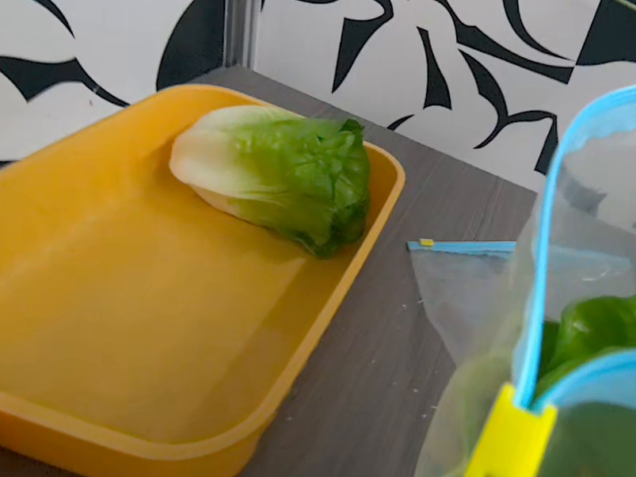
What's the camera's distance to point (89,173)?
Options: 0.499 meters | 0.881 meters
0.499 meters
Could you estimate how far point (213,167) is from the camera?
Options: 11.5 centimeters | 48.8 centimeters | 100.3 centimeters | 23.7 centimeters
48.8 centimeters
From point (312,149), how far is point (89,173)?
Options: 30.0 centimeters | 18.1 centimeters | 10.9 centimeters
18.1 centimeters
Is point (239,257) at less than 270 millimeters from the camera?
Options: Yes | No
No
